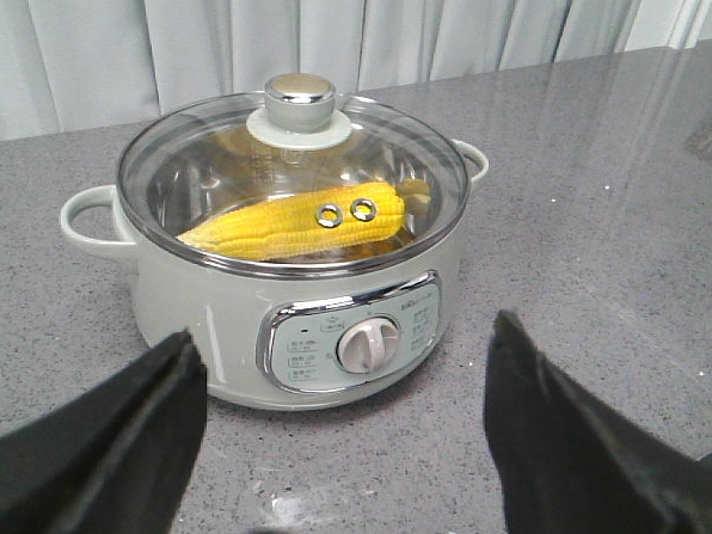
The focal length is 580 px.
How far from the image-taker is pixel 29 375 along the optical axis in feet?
1.386

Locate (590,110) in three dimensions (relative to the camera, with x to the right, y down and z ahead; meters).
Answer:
(0.344, -0.230, 0.853)

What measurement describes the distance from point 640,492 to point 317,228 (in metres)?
0.373

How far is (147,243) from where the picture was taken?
338 millimetres

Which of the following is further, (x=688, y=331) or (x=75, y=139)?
(x=75, y=139)

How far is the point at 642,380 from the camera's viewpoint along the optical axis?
0.453 meters

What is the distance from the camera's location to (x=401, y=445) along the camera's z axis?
0.396m

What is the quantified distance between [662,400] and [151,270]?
37.2 centimetres

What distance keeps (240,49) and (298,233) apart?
405 mm

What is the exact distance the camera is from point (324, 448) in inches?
15.41

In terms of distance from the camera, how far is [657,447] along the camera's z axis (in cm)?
7.8

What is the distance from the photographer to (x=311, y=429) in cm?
40.1

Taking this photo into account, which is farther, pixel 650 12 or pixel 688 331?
pixel 650 12

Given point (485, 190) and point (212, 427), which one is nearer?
point (212, 427)

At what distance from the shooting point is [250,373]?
0.359 metres

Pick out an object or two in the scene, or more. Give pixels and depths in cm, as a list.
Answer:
- bench [599,225]: 61.8 cm
- corn cob [299,225]: 43.6 cm
- lidded pot [290,314]: 32.7 cm

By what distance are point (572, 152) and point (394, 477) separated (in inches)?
20.69

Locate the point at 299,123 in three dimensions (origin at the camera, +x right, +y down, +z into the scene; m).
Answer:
(-0.036, -0.090, 0.366)
